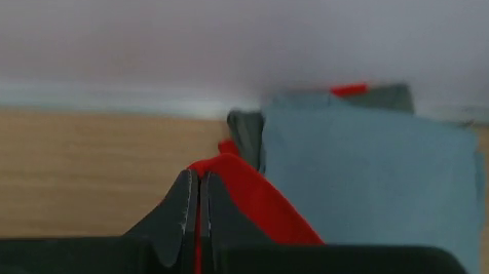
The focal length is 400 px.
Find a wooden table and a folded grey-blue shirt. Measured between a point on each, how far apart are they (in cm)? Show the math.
Wooden table: at (10, 173), depth ≈ 54.1 cm
Folded grey-blue shirt: at (380, 173), depth ≈ 44.8 cm
Offset across the image ≈ 45.9 cm
Depth offset = 54.1 - 44.8 = 9.3 cm
Distance = √(offset across the image² + depth offset²) = √(45.9² + 9.3²) = 46.8 cm
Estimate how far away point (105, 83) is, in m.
0.567
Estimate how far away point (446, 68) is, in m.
0.473
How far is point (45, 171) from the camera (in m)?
0.539
